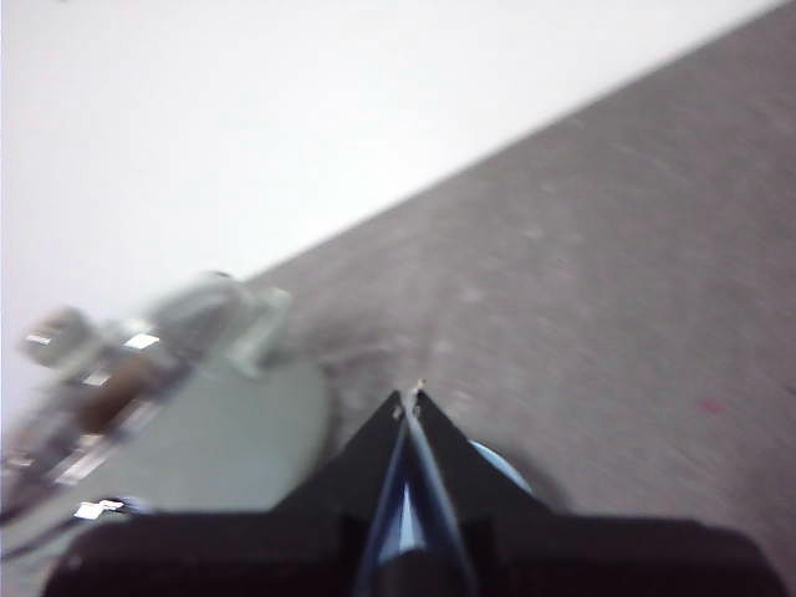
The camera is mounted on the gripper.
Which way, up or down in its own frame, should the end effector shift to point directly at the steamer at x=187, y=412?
down
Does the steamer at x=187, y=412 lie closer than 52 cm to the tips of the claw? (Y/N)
Y
